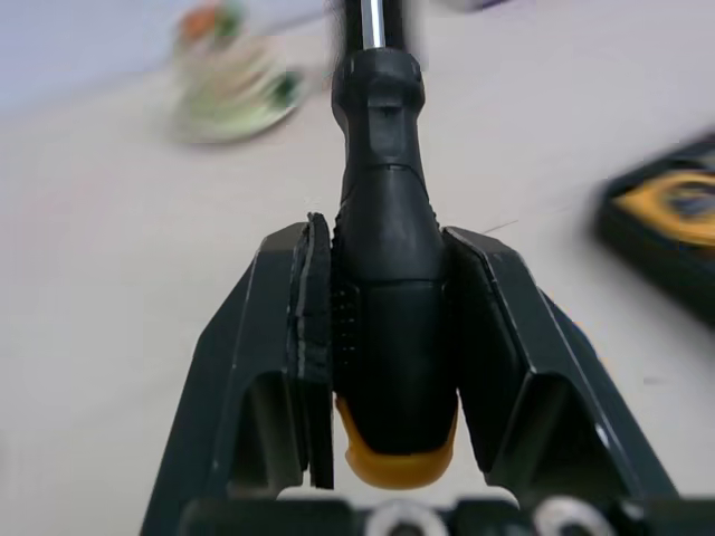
Of point (707,256) and point (264,122), the one farther from the camera is point (264,122).
Of point (654,281) and point (501,264), the one farther from the camera is point (654,281).
Of point (370,187) and point (652,238), the one farther from the camera is point (652,238).
Point (707,256) lies at a distance from point (351,461) of about 24.1 cm.
In camera coordinates, point (351,461) has a depth of 7.9 cm.
